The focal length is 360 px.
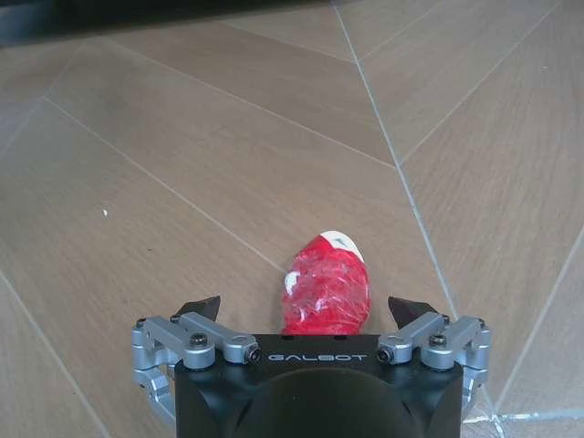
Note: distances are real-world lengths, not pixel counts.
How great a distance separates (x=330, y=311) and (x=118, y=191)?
23.7 centimetres

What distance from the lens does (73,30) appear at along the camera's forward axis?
0.606 metres

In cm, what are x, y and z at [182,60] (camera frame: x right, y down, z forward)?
(-14.5, -22.4, 49.4)

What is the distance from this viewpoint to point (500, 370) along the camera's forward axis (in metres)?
0.201

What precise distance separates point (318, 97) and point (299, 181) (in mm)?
139

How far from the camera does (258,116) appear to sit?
389 mm

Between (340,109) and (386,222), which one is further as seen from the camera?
(340,109)

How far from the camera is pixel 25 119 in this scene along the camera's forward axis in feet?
1.404

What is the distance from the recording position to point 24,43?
58.6 cm

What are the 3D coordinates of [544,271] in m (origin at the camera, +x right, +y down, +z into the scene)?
(0.172, 0.033, 0.238)

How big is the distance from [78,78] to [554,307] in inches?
23.06

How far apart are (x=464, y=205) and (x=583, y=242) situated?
0.262ft

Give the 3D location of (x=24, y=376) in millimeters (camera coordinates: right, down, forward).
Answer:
(-165, 97, 223)

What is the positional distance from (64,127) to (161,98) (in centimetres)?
11.5

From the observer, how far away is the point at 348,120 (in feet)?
1.207

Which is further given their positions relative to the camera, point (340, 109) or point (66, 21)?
point (66, 21)

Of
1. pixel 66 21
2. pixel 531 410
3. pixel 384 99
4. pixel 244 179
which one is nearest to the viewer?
pixel 531 410

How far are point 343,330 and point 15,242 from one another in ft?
0.933

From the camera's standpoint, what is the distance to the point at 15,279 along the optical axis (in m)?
0.273

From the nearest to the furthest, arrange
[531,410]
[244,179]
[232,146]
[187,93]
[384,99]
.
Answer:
1. [531,410]
2. [244,179]
3. [232,146]
4. [384,99]
5. [187,93]

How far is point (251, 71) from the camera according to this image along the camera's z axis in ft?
1.493

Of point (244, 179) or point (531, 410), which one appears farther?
point (244, 179)

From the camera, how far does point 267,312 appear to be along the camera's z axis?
0.776ft
